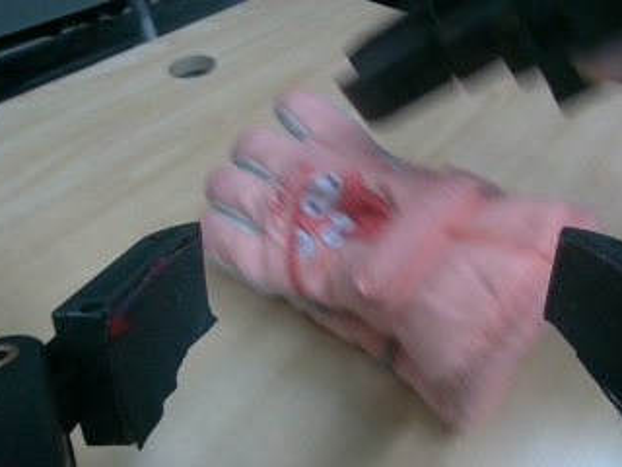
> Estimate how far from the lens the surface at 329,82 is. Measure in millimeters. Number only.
416
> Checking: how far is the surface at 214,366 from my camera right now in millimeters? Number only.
232
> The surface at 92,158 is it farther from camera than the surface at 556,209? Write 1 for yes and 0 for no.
1
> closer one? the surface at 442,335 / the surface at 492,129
surface at 442,335
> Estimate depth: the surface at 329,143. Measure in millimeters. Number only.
223
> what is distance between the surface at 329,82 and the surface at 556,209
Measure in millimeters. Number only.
291
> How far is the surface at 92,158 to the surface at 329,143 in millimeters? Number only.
231
